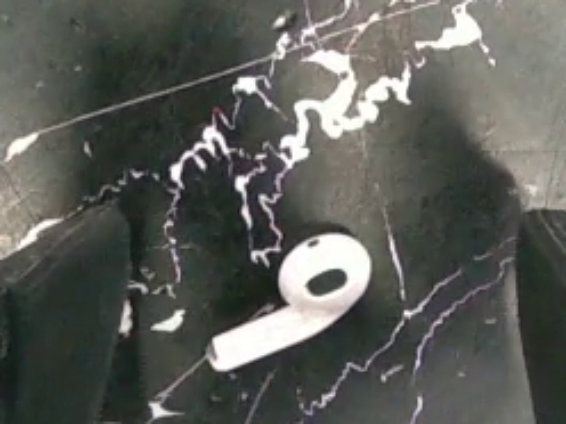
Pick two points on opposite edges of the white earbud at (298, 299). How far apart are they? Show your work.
Real size ≈ 3.1 cm
Endpoints: (228, 370), (358, 241)
Size in the image = sqrt((358 - 228)^2 + (370 - 241)^2) = 183 px
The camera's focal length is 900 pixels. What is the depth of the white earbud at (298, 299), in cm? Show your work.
Depth = focal length * real size / size in the image = 900 * 3.1 / 183 = 15.2 cm
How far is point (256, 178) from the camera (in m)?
0.156
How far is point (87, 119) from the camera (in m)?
0.151
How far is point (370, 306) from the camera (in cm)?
16.1
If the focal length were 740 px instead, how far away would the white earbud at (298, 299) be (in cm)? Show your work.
Depth = focal length * real size / size in the image = 740 * 3.1 / 183 = 12.5 cm
